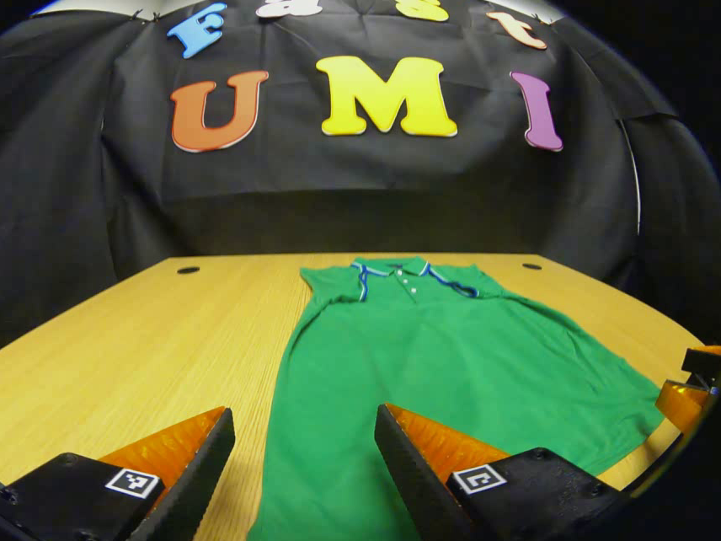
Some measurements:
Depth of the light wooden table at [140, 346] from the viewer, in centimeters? approx. 23.0 cm
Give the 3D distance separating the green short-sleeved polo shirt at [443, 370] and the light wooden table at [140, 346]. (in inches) approx. 13.4 in
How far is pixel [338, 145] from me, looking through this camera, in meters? approx. 0.595 m
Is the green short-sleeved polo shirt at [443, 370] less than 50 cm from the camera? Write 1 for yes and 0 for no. 1
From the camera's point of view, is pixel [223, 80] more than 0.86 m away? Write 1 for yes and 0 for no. 0
